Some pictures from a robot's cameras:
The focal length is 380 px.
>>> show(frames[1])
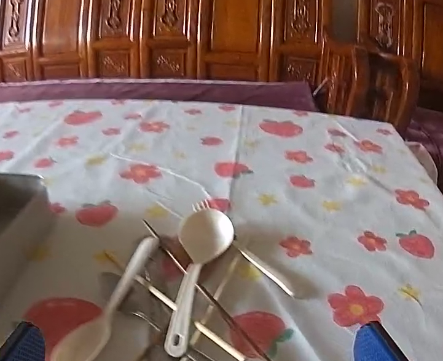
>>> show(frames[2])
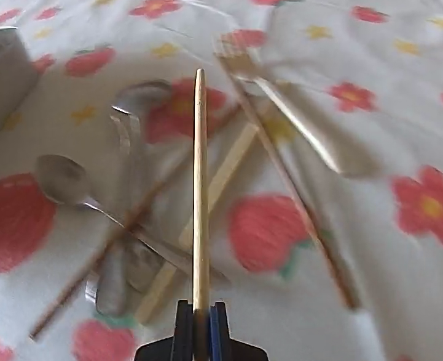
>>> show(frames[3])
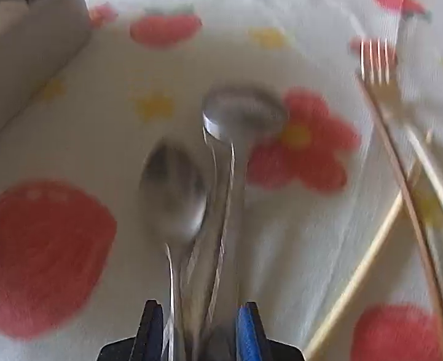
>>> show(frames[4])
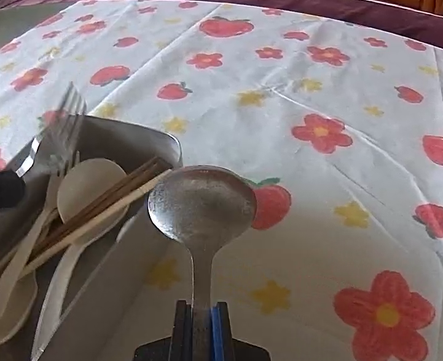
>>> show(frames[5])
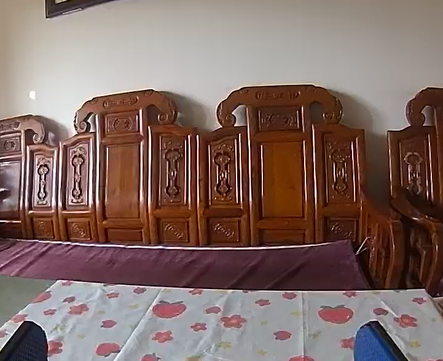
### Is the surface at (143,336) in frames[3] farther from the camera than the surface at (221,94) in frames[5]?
nope

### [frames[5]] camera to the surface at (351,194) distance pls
146.1 centimetres

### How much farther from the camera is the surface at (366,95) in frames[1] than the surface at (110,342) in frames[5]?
10.6 centimetres

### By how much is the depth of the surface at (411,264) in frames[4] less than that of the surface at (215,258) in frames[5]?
115.2 centimetres

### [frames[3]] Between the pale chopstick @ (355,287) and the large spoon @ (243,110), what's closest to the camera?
the pale chopstick

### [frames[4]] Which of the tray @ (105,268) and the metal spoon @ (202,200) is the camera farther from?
the tray

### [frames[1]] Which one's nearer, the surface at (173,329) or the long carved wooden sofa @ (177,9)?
the surface at (173,329)

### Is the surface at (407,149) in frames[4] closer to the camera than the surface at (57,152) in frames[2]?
nope

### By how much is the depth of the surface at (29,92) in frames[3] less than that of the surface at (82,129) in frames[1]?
44.2 centimetres

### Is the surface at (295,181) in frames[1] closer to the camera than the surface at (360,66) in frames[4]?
nope

